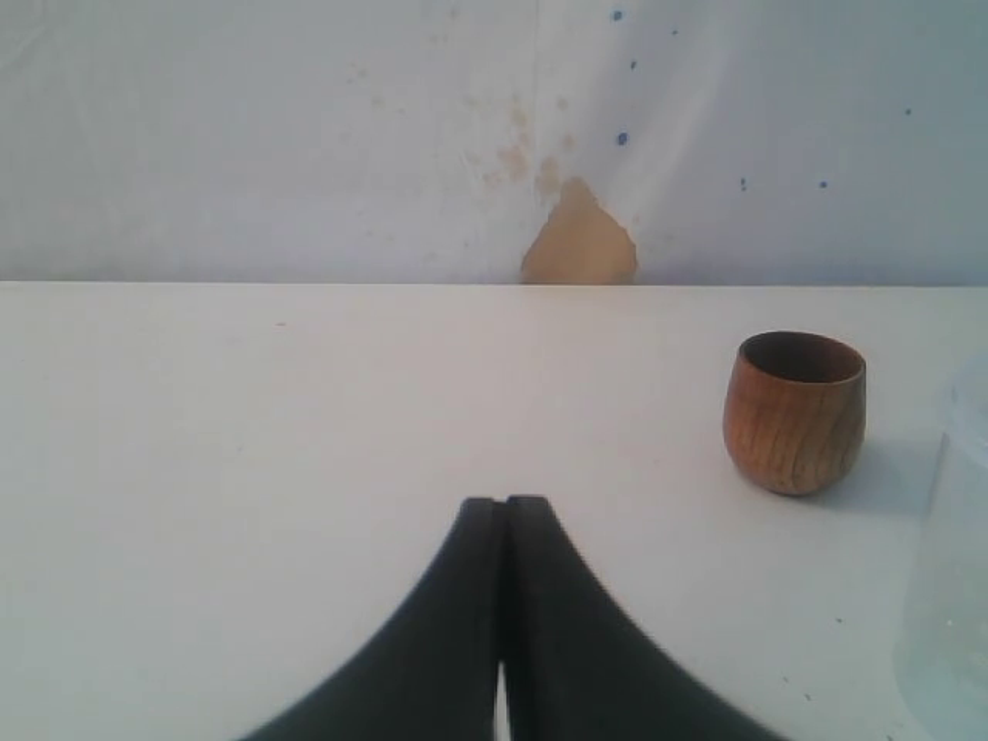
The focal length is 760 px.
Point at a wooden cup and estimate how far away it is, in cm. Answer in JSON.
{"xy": [794, 408], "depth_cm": 34.9}
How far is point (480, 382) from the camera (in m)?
0.50
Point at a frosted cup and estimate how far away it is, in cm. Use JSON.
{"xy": [942, 649], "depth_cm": 25.2}
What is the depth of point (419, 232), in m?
0.67
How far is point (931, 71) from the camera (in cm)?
57.0
